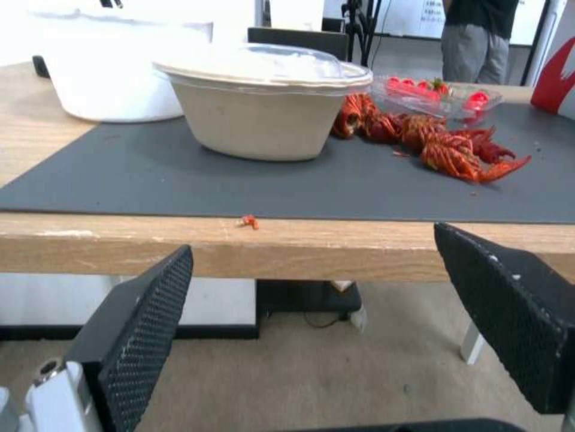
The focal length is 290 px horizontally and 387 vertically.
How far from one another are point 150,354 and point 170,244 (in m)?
0.101

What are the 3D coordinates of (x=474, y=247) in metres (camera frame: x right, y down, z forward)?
(0.061, 0.007, 0.094)

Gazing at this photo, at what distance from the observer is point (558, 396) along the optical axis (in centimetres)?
6.8

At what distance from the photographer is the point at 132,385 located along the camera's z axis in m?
0.077

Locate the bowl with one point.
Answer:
(260, 105)

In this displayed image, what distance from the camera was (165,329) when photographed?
0.095 meters

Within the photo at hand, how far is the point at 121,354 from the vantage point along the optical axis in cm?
7.2

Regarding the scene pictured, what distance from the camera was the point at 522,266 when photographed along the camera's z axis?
8.2cm

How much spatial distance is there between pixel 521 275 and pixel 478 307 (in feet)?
0.056

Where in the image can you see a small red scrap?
(249, 222)

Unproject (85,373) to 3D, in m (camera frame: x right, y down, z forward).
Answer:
(-0.047, 0.027, 0.067)

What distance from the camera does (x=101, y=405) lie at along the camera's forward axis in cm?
6.8

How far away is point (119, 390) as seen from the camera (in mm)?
71

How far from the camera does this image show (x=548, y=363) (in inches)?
2.64

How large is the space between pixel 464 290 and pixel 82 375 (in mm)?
114
